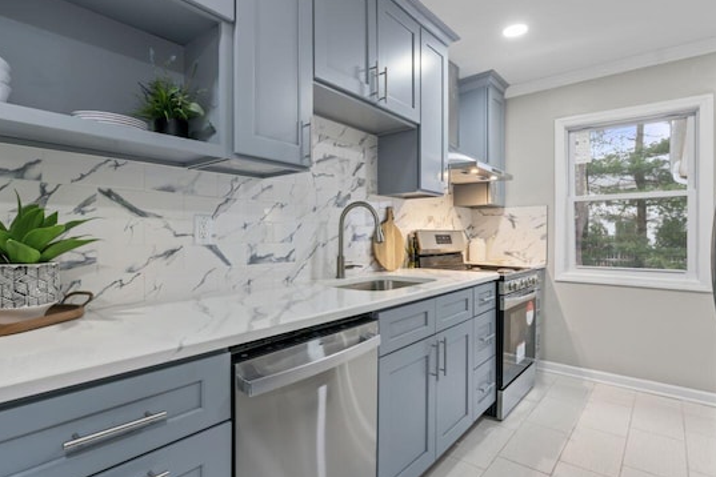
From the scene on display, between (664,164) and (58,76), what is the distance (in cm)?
384

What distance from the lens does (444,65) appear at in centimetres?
258

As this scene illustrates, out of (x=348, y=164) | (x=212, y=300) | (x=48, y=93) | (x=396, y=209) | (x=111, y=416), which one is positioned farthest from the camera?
(x=396, y=209)

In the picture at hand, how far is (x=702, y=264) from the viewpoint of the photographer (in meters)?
2.86

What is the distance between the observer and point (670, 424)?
253cm

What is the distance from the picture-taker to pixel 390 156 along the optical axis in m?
2.51

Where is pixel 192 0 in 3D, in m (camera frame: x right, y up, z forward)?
(-0.52, 0.75, 1.18)

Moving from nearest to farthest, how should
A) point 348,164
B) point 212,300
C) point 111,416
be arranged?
point 111,416, point 212,300, point 348,164

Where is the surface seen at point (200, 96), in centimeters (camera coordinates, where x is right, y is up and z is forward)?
(-58, 52, 135)

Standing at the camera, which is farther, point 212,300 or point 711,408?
point 711,408

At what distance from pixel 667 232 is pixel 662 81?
3.73 feet

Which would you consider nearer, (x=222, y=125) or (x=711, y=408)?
(x=222, y=125)

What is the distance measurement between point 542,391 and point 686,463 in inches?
38.0

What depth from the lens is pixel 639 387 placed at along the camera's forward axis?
120 inches

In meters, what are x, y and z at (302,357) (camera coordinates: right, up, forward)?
(-0.17, -0.36, 1.13)

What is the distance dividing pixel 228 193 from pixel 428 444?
1.50m

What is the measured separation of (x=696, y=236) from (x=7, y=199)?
156 inches

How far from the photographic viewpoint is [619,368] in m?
3.13

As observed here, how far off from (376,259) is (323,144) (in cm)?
85

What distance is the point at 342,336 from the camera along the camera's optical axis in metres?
1.28

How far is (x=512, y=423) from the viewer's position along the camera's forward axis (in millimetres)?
2469

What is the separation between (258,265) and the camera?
177 cm

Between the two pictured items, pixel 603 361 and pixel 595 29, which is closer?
pixel 595 29
